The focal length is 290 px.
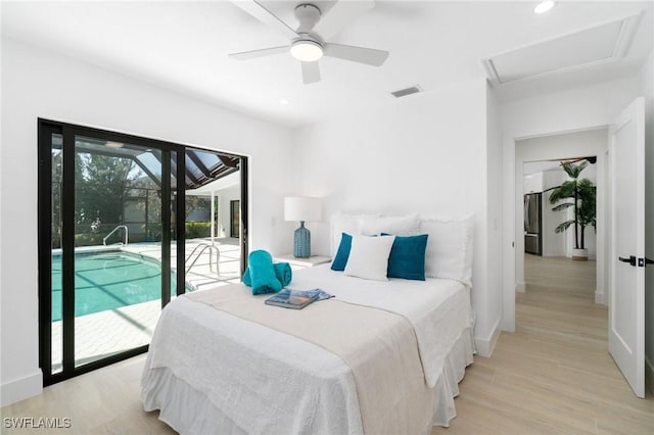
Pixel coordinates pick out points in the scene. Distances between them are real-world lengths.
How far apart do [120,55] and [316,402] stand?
2740mm

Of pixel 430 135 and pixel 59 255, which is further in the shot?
pixel 430 135

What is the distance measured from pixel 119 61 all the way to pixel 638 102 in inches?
151

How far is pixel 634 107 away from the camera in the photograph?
2.05 meters

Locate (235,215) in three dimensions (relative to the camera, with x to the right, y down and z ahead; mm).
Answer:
(-1161, -19, 3713)

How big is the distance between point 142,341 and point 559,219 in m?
9.71

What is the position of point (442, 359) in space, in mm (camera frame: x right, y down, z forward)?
(712, 875, 1795)

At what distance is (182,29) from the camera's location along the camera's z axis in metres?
1.94

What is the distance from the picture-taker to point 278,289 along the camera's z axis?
2.06 metres

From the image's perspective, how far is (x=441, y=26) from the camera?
1905 millimetres

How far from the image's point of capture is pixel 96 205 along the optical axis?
8.30ft

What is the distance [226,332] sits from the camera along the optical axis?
1.48 metres

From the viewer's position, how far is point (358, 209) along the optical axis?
3559 millimetres

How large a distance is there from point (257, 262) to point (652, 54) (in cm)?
329

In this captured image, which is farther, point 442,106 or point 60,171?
point 442,106

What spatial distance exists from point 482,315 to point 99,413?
304cm

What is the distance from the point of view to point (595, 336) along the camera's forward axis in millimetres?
3025

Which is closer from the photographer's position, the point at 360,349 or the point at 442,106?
the point at 360,349

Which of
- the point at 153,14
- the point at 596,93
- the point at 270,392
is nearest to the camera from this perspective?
the point at 270,392

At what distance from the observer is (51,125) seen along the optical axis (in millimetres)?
2266

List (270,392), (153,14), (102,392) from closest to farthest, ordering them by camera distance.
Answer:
(270,392) < (153,14) < (102,392)

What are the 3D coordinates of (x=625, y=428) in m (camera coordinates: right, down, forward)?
(1.78, 1.26, 1.75)

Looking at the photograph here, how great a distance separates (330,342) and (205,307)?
0.89 meters
